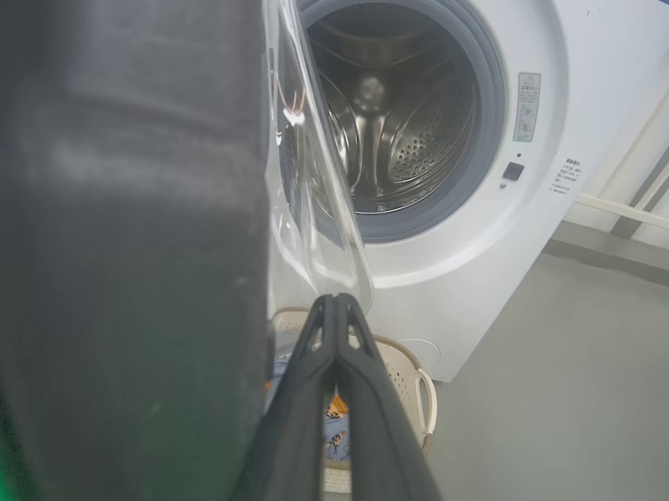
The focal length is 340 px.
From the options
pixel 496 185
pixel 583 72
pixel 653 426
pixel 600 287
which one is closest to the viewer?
pixel 583 72

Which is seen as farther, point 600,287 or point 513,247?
point 600,287

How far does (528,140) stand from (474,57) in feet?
0.41

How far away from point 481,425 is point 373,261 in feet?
1.27

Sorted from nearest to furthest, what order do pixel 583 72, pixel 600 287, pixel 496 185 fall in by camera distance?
pixel 583 72
pixel 496 185
pixel 600 287

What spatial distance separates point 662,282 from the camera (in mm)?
1297

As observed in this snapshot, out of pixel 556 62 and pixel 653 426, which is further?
pixel 653 426

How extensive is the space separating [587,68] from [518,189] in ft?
0.51

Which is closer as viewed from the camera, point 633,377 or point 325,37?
point 325,37

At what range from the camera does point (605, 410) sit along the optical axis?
728 millimetres

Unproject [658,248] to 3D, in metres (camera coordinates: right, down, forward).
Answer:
(1.416, -0.010, 1.430)

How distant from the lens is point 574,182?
0.43 m

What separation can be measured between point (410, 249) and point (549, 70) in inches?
11.14

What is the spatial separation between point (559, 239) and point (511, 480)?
39.50 inches

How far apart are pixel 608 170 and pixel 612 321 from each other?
58.3 cm

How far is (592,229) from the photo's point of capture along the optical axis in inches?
56.74

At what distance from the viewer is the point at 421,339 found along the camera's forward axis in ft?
2.00

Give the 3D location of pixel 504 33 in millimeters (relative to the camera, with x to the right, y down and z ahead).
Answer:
(183, -234, 356)

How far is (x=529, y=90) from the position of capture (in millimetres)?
385

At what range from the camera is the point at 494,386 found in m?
0.72

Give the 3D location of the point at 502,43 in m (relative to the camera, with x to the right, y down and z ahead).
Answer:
(0.184, -0.227, 0.362)

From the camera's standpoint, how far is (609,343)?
0.93 m

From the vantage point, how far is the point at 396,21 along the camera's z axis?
37.0cm
